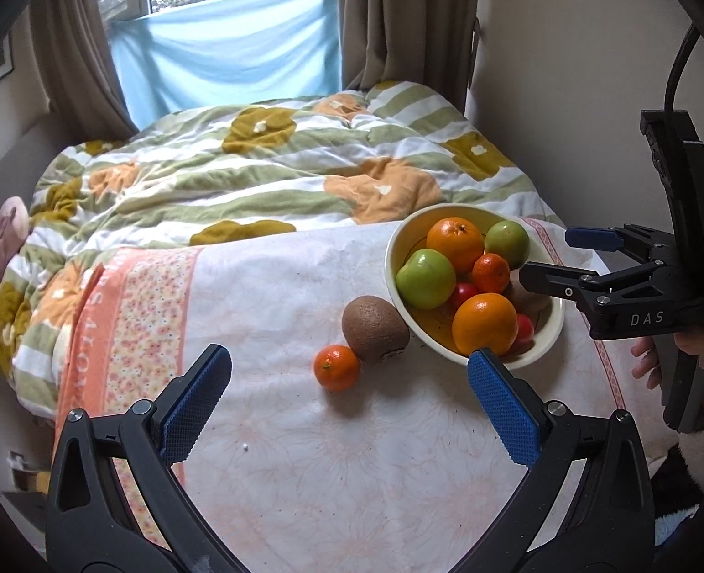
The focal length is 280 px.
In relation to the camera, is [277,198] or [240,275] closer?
[240,275]

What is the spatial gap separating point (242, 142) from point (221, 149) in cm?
7.0

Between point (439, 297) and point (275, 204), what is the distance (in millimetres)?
485

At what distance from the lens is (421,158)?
67.8 cm

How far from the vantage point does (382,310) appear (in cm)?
22.5

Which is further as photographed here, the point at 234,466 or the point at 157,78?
the point at 157,78

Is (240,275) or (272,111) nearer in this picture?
(240,275)

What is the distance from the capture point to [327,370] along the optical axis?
206mm

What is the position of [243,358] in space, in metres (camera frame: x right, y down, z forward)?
(-0.099, 0.067, 0.238)

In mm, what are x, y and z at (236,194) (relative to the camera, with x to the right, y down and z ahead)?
(-291, -228, 636)

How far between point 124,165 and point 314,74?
3.145 ft

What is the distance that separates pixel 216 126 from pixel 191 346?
0.886 metres

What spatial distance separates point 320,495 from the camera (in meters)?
0.175

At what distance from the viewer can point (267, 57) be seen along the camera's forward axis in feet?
3.126

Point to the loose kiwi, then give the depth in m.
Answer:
(376, 328), 0.215 m

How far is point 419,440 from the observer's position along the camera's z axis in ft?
0.659

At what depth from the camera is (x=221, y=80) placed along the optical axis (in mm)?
977

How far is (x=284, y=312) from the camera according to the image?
0.266 metres
